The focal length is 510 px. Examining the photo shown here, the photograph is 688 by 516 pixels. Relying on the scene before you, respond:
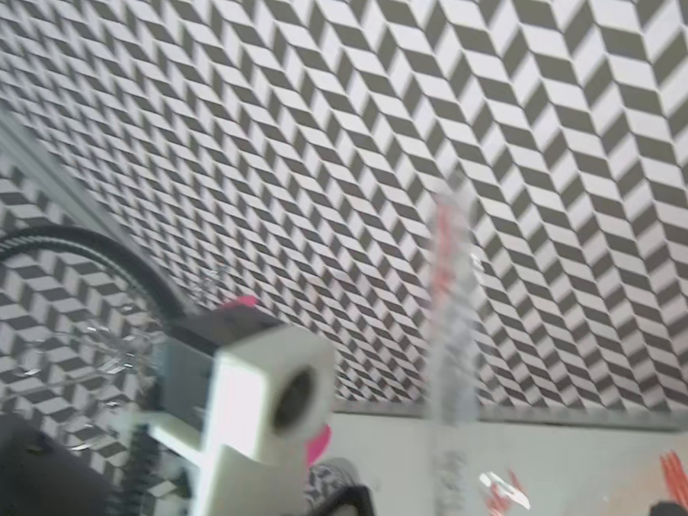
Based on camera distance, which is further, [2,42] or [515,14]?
[2,42]

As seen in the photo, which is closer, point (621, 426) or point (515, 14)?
point (515, 14)

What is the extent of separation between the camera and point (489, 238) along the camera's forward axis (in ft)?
1.49

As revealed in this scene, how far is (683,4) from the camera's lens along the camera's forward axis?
0.26m

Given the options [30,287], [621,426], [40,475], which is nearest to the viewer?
[40,475]

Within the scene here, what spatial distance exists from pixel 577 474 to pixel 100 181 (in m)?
0.69

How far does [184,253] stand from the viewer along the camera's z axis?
0.77 meters

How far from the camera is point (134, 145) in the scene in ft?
2.15

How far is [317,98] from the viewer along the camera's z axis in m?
0.46

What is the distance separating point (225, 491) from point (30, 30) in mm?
603

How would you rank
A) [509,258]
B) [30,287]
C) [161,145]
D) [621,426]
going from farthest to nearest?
[30,287] > [161,145] > [621,426] > [509,258]

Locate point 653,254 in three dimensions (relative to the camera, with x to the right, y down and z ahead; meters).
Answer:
(0.248, -0.003, 0.370)

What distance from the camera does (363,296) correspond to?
24.38 inches

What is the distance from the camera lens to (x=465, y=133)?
0.39 meters

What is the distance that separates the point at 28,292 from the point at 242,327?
709 millimetres

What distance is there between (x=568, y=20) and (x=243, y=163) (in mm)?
369

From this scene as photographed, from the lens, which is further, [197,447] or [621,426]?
[621,426]

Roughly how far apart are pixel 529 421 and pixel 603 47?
43.3 centimetres

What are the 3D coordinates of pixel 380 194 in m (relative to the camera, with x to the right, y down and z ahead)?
(0.041, -0.057, 0.492)

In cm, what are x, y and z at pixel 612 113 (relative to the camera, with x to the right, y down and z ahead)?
(18.4, -9.2, 31.8)

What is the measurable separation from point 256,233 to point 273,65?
232mm

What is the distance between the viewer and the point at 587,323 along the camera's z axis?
0.46 meters

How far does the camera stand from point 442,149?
1.360 ft
